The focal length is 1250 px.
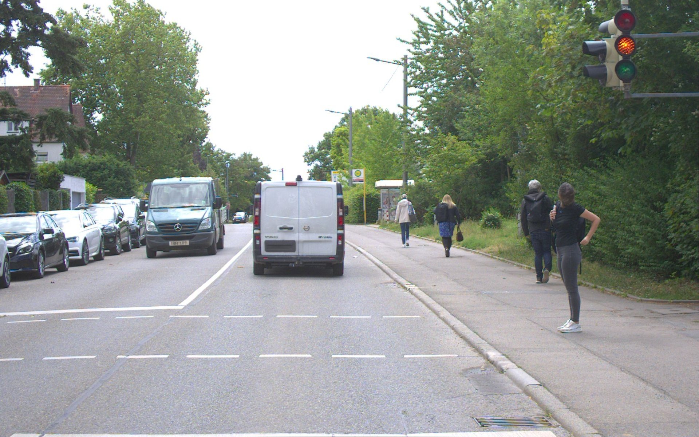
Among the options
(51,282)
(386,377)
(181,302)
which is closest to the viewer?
(386,377)

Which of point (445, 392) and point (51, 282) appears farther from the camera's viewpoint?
point (51, 282)

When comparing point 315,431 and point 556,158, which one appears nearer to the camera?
point 315,431

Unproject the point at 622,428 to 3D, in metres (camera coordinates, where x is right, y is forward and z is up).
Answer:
(1.82, 8.22, -1.40)

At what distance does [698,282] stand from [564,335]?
6455 millimetres

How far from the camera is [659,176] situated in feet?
69.9

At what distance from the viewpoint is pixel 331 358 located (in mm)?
12294

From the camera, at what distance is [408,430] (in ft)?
27.5

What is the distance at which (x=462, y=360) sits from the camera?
12.1m

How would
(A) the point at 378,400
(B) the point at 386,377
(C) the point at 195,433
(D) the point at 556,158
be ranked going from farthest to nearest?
(D) the point at 556,158 > (B) the point at 386,377 > (A) the point at 378,400 > (C) the point at 195,433

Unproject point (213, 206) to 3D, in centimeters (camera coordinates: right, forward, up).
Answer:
(-388, 3610, 23)

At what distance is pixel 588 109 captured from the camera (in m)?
22.7

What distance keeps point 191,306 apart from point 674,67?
813 centimetres

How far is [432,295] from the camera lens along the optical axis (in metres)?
19.4

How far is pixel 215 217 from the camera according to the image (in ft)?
117

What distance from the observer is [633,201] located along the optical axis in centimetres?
2139

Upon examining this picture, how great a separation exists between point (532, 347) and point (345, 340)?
7.38 ft

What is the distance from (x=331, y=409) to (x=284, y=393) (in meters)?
0.87

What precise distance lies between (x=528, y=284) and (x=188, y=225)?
15.5 meters

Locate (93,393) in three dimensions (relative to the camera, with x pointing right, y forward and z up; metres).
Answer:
(-2.03, 9.95, -1.42)

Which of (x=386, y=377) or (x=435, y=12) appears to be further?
(x=435, y=12)

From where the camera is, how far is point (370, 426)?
334 inches

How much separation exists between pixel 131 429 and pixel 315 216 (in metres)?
15.8
